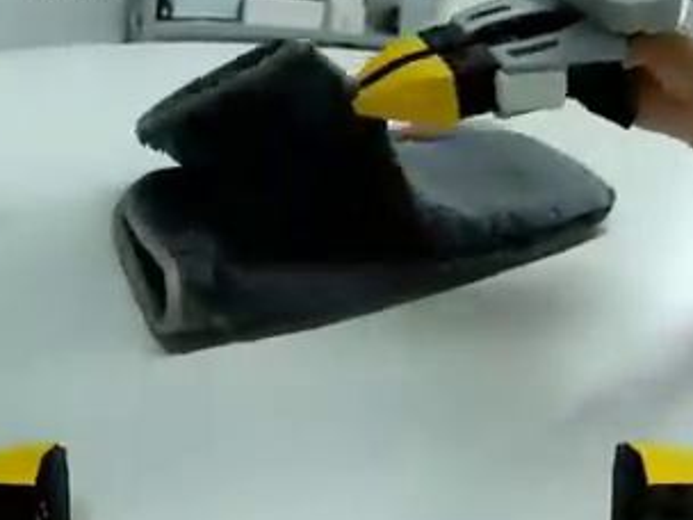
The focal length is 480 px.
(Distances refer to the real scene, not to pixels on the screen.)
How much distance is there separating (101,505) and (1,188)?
258mm

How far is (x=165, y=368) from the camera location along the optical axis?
0.561 ft

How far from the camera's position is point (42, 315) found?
0.179m

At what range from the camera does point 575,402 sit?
18.5cm

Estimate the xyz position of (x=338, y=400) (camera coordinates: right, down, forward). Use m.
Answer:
(-0.003, 0.052, 0.173)

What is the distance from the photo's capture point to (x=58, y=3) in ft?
6.384

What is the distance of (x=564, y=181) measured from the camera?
0.339 metres

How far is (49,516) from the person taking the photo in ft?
0.251

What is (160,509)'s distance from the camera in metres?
0.120

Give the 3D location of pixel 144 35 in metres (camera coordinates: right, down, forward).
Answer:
(-0.916, -1.013, 1.887)

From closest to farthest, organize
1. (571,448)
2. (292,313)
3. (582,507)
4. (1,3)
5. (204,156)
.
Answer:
(582,507) < (571,448) < (292,313) < (204,156) < (1,3)

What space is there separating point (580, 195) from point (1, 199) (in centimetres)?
41.1

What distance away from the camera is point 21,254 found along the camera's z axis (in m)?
0.212

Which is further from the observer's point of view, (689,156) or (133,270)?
(689,156)

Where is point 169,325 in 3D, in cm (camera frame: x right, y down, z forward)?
(-6.9, 2.6, 17.8)

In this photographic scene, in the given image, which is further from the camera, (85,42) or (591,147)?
(85,42)

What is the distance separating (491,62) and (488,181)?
12.8cm

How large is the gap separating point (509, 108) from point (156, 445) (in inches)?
7.87

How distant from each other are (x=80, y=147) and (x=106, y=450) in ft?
0.998

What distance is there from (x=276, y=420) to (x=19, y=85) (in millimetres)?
638

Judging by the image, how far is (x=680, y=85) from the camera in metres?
0.194

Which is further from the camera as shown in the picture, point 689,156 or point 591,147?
point 689,156

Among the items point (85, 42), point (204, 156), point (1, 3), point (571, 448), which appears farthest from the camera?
point (85, 42)
